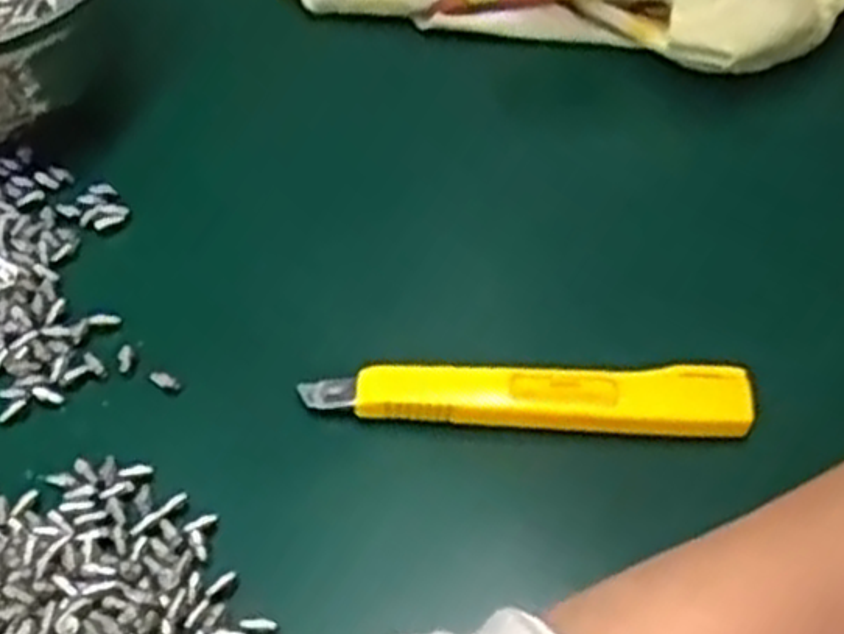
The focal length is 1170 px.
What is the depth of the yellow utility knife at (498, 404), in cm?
34.8
